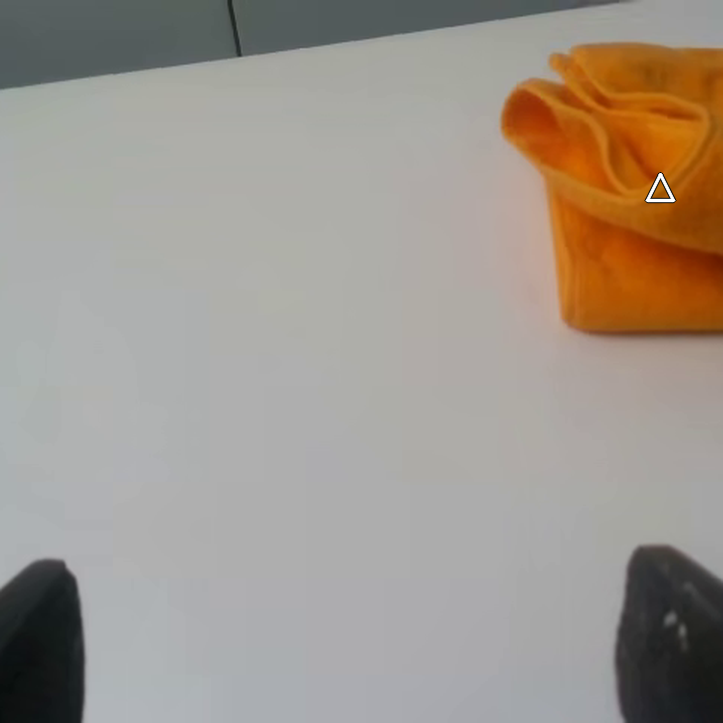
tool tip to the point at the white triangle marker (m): 0.298
